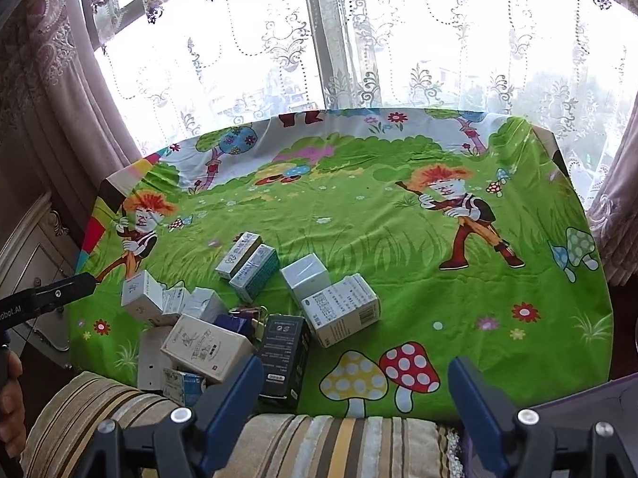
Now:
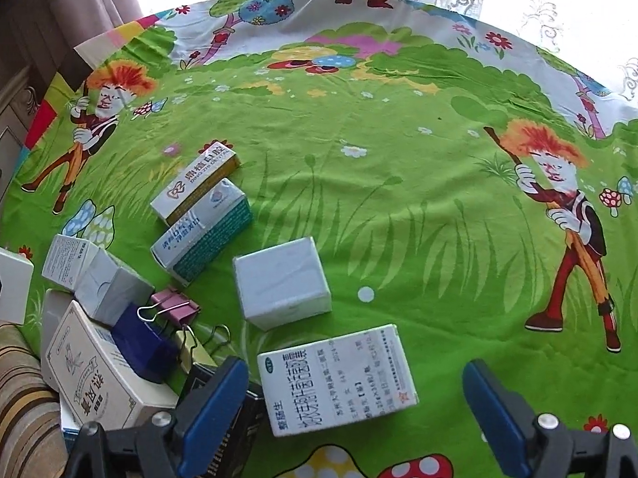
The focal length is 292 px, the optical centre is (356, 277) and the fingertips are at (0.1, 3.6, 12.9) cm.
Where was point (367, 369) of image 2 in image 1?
[351, 290]
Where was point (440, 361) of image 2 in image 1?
[394, 297]
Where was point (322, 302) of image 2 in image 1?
[325, 274]
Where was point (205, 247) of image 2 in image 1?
[259, 278]
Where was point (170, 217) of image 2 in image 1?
[232, 271]
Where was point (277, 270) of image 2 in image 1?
[302, 268]
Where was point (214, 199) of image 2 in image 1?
[259, 252]
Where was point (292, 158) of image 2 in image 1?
[291, 232]
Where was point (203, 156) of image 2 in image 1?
[240, 240]
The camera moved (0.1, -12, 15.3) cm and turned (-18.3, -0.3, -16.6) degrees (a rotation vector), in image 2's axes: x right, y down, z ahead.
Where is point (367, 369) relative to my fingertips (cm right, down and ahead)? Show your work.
In image 1: (351, 290)
Lens distortion: small
Without the rotation = (351, 290) rotated by (18.3, 0.3, 16.6) degrees = (363, 194)
Shift in y = 194 − 369 = -175 px
Pixels from centre = 194 − 277 = -83 px
Depth = (focal length × move down − pixels from centre × move ahead) ÷ shift = (292 × (-12) − (-83) × 15.3) ÷ (-175) = (-3504 − (-1269.9)) ÷ (-175) = -2234.1 ÷ (-175) = 12.8 cm
Right of the camera = (x − centre x) × depth ÷ focal length = (367 − 356) × 12.8 ÷ 292 = 0.5 cm
Down from the camera = (y − centre y) × depth ÷ focal length = (369 − 277) × 12.8 ÷ 292 = 4.0 cm
From the fingertips = (right, down, depth) − fingertips = (0.5, 4.0, 12.8) − (0.1, 3.6, 12.9) = (0.4, 0.4, -0.1) cm
If I closed now, would that point be between the fingertips? yes
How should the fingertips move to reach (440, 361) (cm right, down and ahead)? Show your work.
In image 1: (394, 297)
Lens distortion: small
Without the rotation = (394, 297) rotated by (18.3, 0.3, 16.6) degrees = (403, 214)
Shift in y = 214 − 361 = -147 px
Pixels from centre = 214 − 277 = -63 px
Depth = (focal length × move down − pixels from centre × move ahead) ÷ shift = (292 × (-12) − (-63) × 15.3) ÷ (-147) = (-3504 − (-963.9)) ÷ (-147) = -2540.1 ÷ (-147) = 17.3 cm
Right of the camera ≈ 5.3 cm
Down from the camera ≈ 5.3 cm
From the fingertips = (right, down, depth) − fingertips = (5.3, 5.3, 17.3) − (0.1, 3.6, 12.9) = (5.2, 1.7, 4.4) cm
If I closed now, would that point be between the fingertips? no
